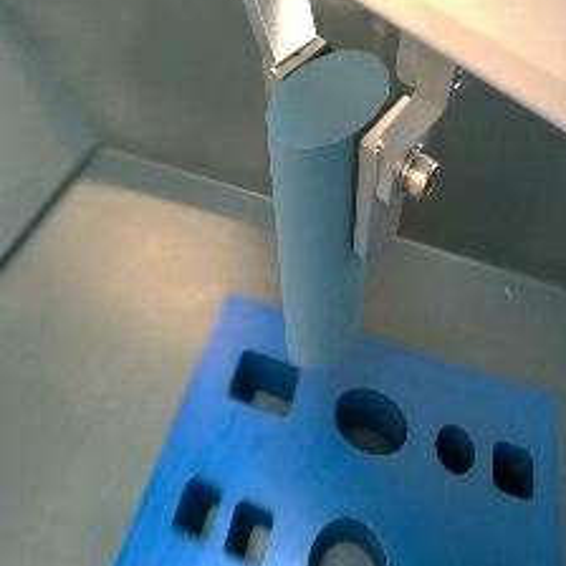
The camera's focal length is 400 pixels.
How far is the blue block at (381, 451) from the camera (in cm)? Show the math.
Physical size: about 23.7 cm
Edges: (162, 451), (559, 451)
Size in the image = 559 - 162 = 397 px
Distance from the camera = focal length * physical size / size in the image = 400 * 23.7 / 397 = 23.9 cm
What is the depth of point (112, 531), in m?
0.27
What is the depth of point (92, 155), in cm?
45.6
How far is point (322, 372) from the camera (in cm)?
26.1
